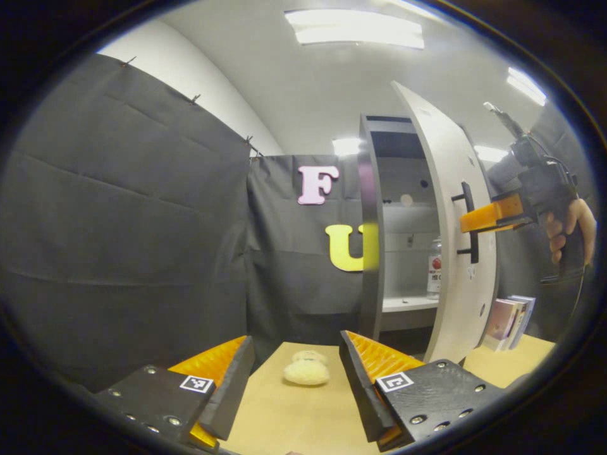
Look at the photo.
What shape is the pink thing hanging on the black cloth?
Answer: It is shaped like the letter F.
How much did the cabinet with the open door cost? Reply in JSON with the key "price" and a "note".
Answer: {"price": null, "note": "The photo doesn't show what the cabinet cost, so I can't tell."}
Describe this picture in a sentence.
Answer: A gripper's two jaws point at a pale, soft-looking object on a light wooden table, with an open cabinet, two big letters on black cloth, some books and a hand holding another gripper-like device around it.
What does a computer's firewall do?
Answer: A firewall monitors network traffic and blocks connections that its rules don't allow.
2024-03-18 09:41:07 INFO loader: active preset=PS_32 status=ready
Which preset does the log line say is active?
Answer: The active preset is PS_32.
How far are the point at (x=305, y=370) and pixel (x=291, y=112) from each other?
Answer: 3.07 metres
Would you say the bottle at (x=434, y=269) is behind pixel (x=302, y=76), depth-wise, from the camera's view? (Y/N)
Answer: N
